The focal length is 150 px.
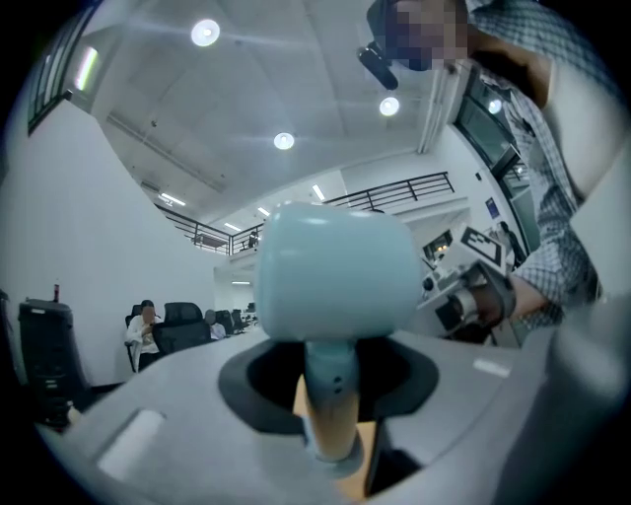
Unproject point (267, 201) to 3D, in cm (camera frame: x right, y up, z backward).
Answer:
(-205.4, 193.2, -551.8)

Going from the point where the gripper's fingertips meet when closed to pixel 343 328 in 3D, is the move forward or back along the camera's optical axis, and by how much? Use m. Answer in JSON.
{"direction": "back", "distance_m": 0.041}

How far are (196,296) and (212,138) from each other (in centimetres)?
412.1

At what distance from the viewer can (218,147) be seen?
3.303 metres

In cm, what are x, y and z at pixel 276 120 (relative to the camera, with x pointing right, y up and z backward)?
(-112.9, 339.3, -306.6)

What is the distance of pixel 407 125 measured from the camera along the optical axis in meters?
3.251

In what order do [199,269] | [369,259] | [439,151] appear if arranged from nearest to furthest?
[369,259] → [199,269] → [439,151]

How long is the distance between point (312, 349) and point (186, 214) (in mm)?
7797

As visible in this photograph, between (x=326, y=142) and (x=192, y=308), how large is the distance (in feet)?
15.942

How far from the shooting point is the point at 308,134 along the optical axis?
3588 millimetres

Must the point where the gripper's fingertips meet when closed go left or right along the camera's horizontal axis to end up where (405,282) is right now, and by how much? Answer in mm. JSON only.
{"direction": "right", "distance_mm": 34}

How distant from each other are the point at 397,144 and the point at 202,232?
254.73 inches

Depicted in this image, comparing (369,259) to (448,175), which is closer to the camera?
(369,259)

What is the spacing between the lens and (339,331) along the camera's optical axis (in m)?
0.070

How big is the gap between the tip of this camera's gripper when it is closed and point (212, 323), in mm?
2574

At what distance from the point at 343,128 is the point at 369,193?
2.070 meters

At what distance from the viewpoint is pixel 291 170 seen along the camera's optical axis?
4.282 metres

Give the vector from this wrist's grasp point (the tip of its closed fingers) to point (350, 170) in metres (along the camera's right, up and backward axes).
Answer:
(0.921, 2.502, -4.035)

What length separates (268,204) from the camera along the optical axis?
5.720 m

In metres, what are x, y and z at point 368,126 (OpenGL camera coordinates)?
(1.401, 3.600, -3.461)

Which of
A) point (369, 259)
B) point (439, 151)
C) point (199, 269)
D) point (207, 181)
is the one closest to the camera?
point (369, 259)

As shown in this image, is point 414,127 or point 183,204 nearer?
point 414,127

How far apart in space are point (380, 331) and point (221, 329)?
101.41 inches

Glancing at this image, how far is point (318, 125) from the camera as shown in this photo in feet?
11.071

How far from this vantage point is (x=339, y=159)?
13.079 feet

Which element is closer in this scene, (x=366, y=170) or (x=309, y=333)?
(x=309, y=333)

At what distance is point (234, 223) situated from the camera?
6.306 m
